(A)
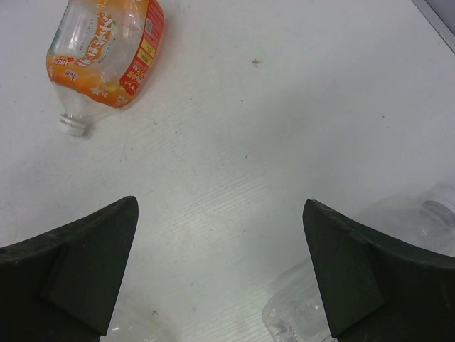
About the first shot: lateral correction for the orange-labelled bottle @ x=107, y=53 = left
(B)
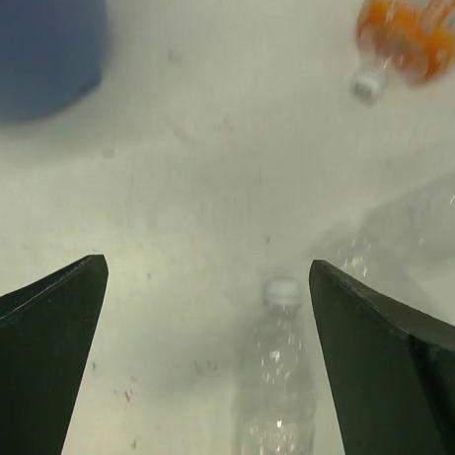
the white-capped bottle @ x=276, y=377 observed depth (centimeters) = 36.9
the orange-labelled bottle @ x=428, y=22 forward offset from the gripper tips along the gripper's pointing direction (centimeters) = 31.8
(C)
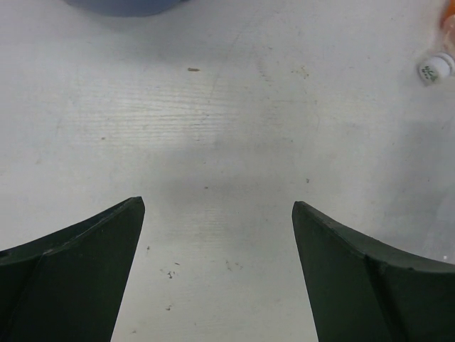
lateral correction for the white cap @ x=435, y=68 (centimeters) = 23.7 right
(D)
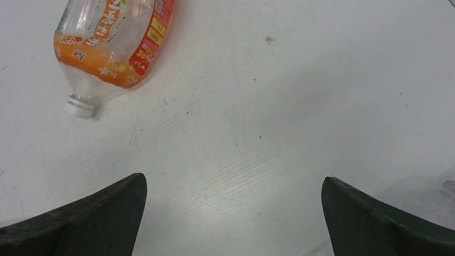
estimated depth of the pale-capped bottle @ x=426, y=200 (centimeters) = 27.9
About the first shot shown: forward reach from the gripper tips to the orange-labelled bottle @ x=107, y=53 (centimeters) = 22.7
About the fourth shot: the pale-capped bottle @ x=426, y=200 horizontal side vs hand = right
